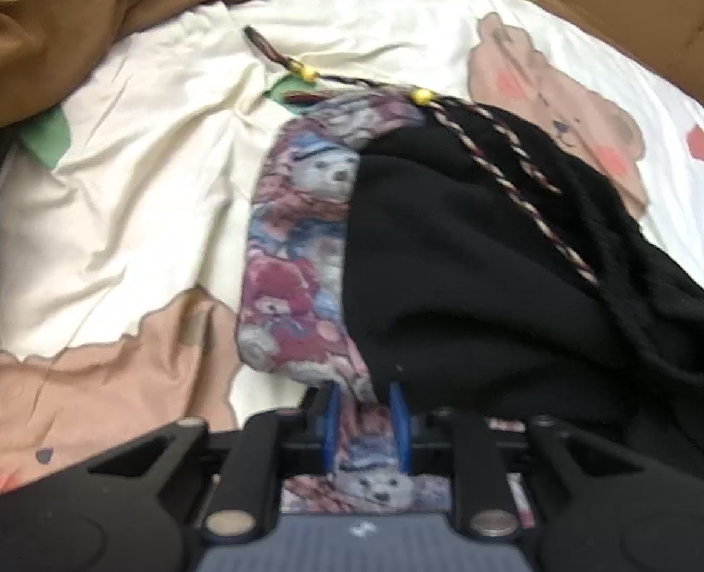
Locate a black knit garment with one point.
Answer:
[489, 270]

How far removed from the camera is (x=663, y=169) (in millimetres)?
356

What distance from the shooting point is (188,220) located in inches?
9.25

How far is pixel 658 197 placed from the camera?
0.337 meters

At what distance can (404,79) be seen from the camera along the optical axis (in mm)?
313

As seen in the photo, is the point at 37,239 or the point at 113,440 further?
the point at 37,239

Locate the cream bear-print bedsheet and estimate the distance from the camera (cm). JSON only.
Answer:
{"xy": [156, 197], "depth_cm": 24.0}

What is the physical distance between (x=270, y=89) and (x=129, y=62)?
0.105 m

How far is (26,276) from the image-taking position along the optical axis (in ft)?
0.659

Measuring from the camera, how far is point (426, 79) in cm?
31.8

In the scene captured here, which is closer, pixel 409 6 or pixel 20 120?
pixel 20 120

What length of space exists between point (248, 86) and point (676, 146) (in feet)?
1.431

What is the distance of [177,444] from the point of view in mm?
80

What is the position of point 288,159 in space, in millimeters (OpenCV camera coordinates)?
(-31, -62, 213)

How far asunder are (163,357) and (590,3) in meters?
0.625

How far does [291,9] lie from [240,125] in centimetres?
13.5

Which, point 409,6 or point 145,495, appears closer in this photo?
point 145,495

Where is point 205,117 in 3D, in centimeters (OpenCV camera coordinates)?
(-9.5, -10.9, 26.3)

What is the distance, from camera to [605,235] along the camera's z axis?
215 millimetres
